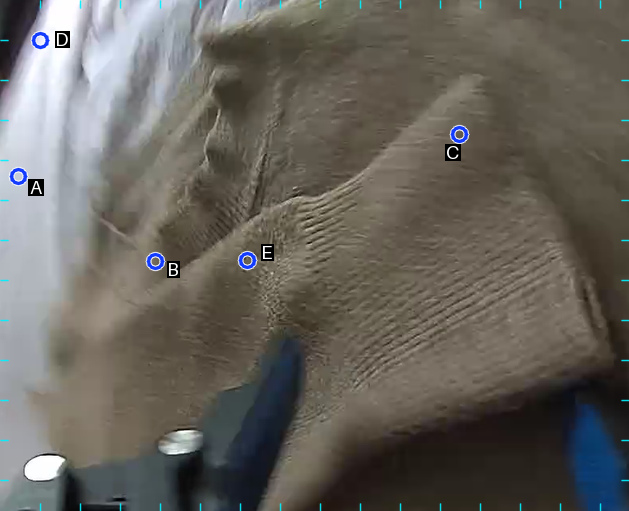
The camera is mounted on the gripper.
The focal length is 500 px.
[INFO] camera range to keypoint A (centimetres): 44
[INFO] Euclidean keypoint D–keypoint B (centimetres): 46
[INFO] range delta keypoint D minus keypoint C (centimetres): 37
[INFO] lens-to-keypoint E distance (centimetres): 16
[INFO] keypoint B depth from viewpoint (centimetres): 21
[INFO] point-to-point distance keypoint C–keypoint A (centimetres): 48
